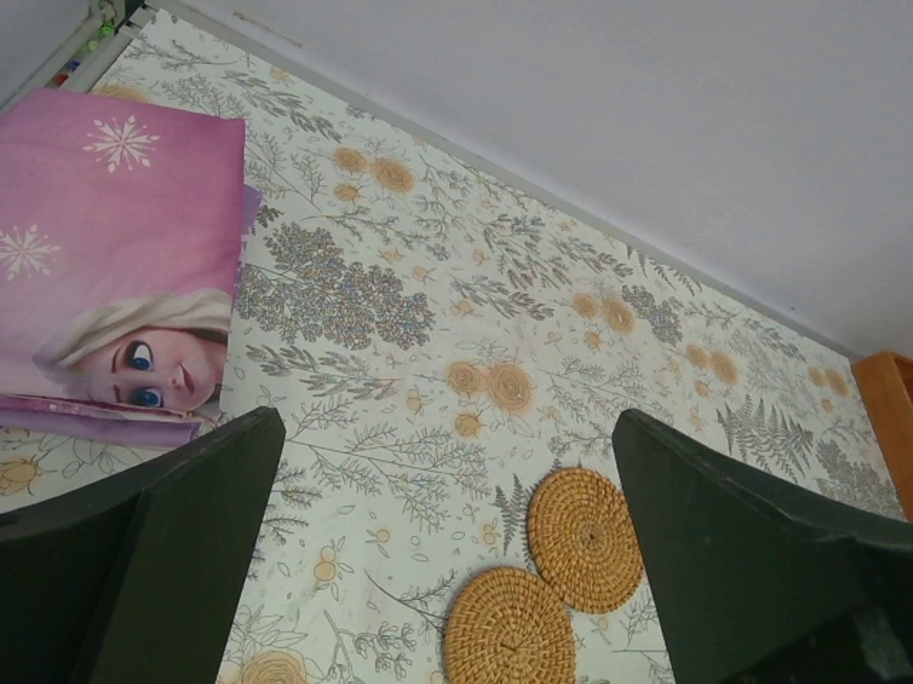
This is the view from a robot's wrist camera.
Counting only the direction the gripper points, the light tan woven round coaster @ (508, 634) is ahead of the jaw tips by 0.5 cm.
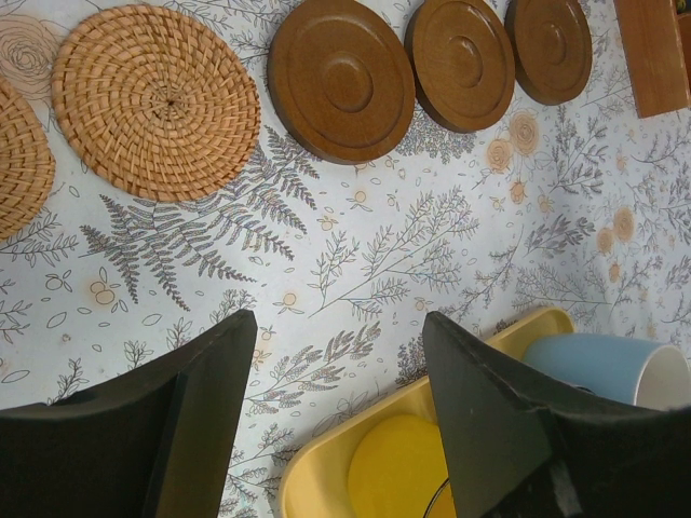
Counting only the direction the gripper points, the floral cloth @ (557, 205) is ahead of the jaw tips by 22.1 cm.
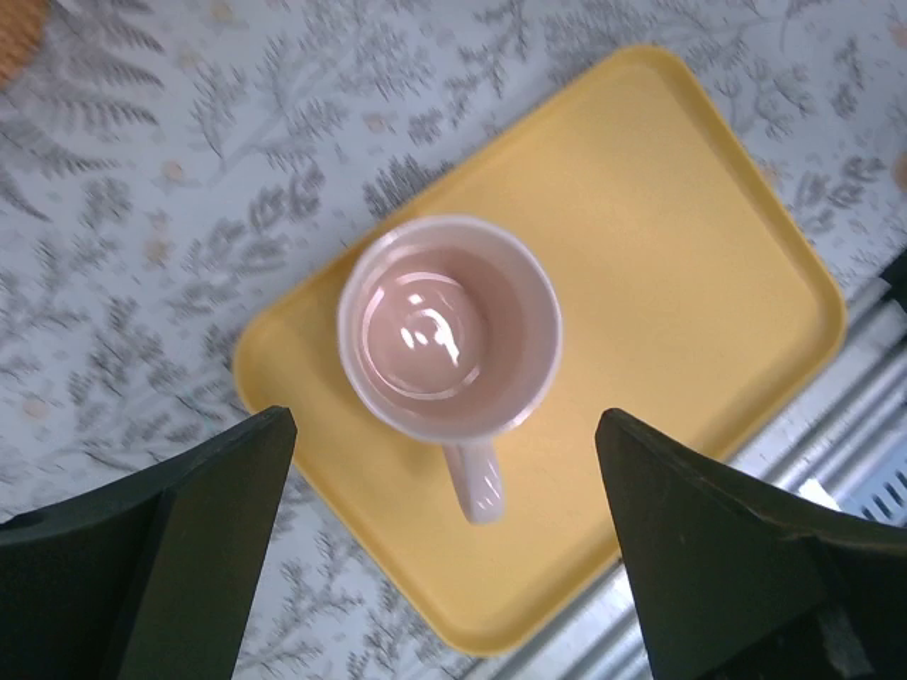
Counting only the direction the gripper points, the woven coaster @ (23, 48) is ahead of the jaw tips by 20.0 cm.
